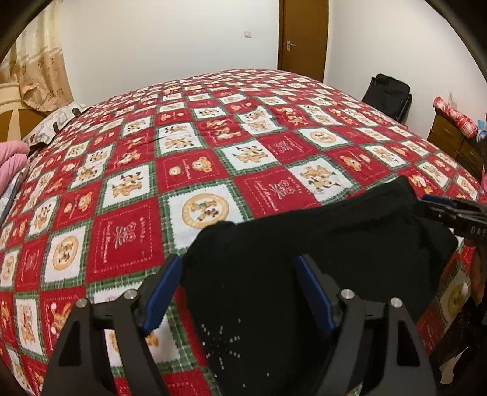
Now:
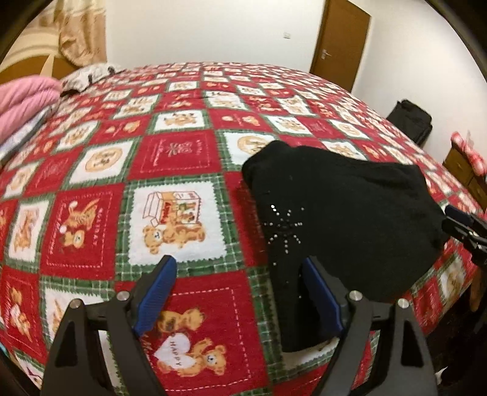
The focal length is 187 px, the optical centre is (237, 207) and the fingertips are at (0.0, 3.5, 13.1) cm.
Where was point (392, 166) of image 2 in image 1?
[375, 195]
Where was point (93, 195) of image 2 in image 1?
[65, 298]
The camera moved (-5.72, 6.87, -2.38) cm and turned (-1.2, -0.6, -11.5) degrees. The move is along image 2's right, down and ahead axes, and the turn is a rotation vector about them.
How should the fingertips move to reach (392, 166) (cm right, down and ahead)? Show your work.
Match in image 1: (375, 195)
Lens distortion: too large to triangulate
Depth by eye ≈ 17.8 cm
Right of the camera ≈ 20.4 cm
Down from the camera ≈ -5.4 cm
From the fingertips = (right, down, depth) − fingertips = (20.4, -5.4, 17.8) − (0.0, 3.5, 13.1) = (20.4, -8.9, 4.7) cm
Between the fingers? no
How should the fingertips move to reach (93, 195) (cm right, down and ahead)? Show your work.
Match in image 1: (65, 298)
Lens distortion: too large to triangulate
Depth by eye ≈ 14.2 cm
Right of the camera ≈ -14.1 cm
Down from the camera ≈ -1.2 cm
From the fingertips = (right, down, depth) − fingertips = (-14.1, -1.2, 14.2) − (0.0, 3.5, 13.1) = (-14.1, -4.7, 1.1) cm
Between the fingers? no
